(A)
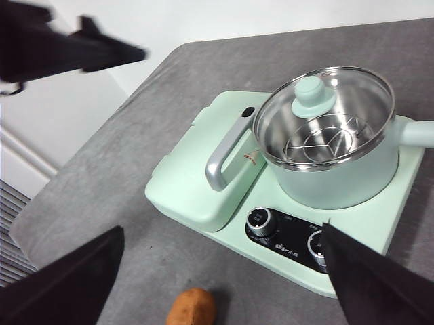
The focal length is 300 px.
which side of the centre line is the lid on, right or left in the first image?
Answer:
Right.
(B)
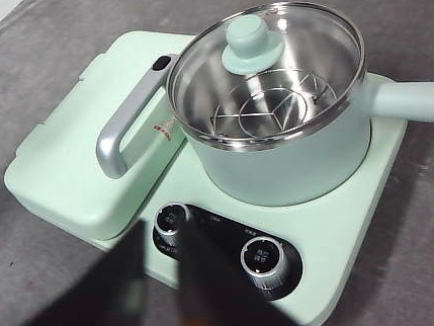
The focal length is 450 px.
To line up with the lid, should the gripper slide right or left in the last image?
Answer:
Right.
